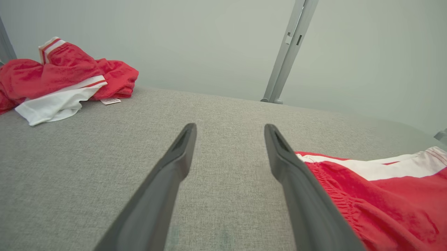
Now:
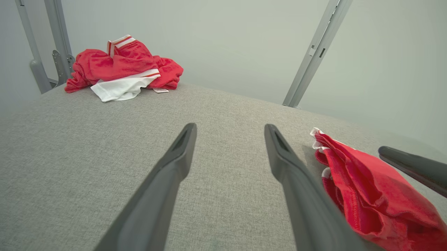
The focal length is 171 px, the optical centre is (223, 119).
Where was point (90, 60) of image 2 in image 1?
[12, 74]
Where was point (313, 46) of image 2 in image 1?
[289, 34]
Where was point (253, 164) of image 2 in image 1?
[223, 188]
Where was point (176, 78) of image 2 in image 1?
[130, 83]
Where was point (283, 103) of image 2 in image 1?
[264, 97]
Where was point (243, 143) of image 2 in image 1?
[212, 159]
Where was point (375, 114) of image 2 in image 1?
[358, 99]
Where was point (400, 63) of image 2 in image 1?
[379, 44]
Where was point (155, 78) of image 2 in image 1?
[101, 87]
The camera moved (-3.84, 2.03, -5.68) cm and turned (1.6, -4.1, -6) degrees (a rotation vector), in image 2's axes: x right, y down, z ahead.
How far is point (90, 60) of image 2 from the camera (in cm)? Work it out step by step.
In image 1: (12, 74)
Lens distortion: too large to triangulate
Depth by eye ~ 31.8 cm
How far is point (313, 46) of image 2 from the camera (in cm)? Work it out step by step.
In image 1: (289, 34)
Lens distortion: small
Without the rotation = (289, 34) rotated by (-1.6, 4.1, 6) degrees = (311, 45)
Parallax in x = 311 - 313 = -2 px, too small to triangulate
Depth by eye ~ 64.1 cm
